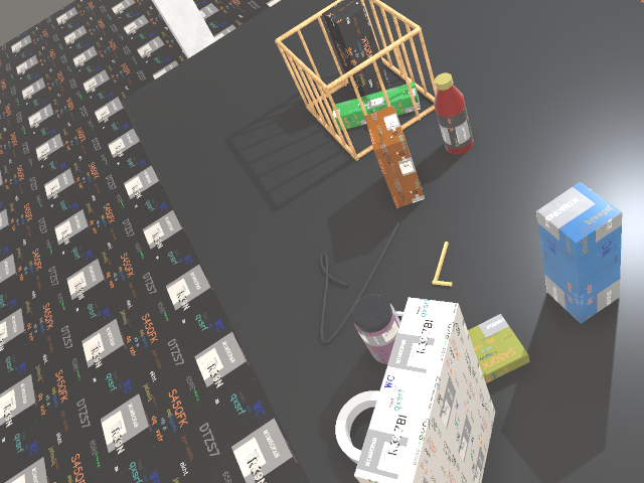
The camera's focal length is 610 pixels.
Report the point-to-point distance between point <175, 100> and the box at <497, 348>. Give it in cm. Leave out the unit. 114.6
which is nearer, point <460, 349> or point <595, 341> point <460, 349>
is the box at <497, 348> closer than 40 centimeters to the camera No.
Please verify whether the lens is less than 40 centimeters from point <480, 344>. No.
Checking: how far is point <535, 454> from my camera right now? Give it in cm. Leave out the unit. 80.2
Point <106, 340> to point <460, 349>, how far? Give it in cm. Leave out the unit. 201.7
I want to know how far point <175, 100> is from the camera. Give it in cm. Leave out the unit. 165.5
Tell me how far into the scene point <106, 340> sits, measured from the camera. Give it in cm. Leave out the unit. 239.1
